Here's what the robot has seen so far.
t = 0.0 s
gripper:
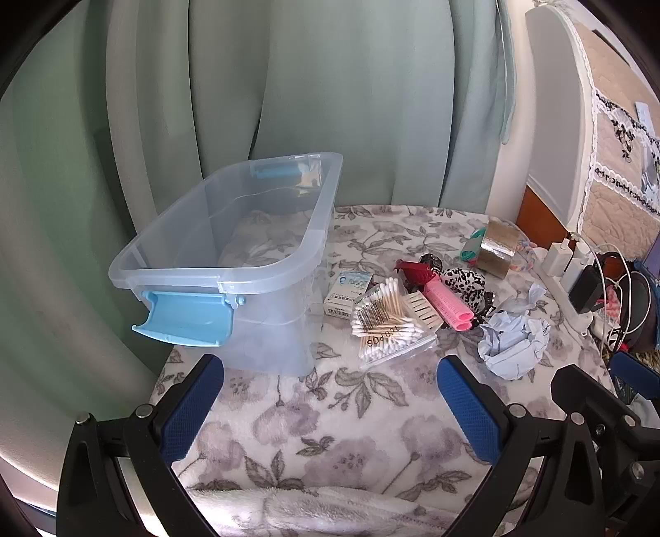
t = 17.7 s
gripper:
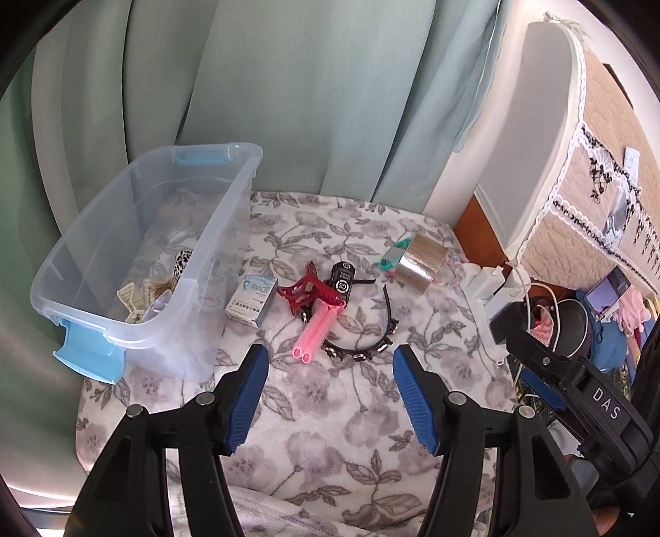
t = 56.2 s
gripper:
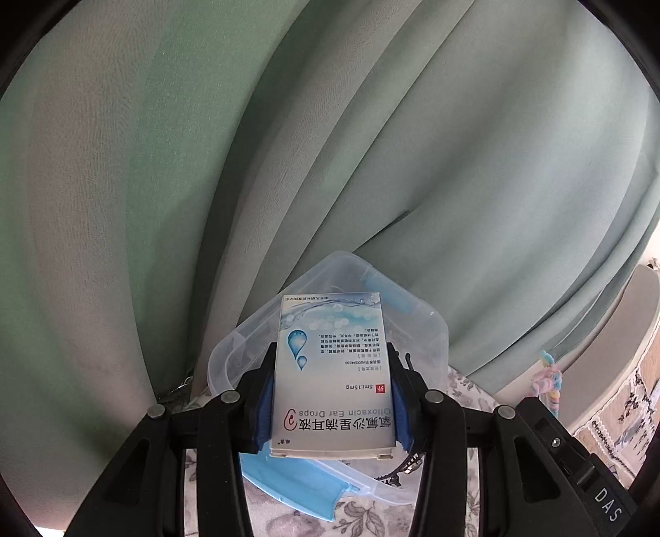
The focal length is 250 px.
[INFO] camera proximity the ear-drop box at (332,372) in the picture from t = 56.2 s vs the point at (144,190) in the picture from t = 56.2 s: The ear-drop box at (332,372) in the picture from t = 56.2 s.
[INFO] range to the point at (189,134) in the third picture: 17 cm.
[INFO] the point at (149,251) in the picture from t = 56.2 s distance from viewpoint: 22 cm.
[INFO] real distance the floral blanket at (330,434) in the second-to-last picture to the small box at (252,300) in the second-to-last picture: 19 cm.
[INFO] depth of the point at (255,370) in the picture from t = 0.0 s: 27 cm.
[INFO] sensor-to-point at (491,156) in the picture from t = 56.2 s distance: 27 cm.
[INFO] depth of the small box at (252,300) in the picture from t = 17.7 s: 31 cm.
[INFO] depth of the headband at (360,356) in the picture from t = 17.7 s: 30 cm.
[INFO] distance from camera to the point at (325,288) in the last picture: 38 cm.
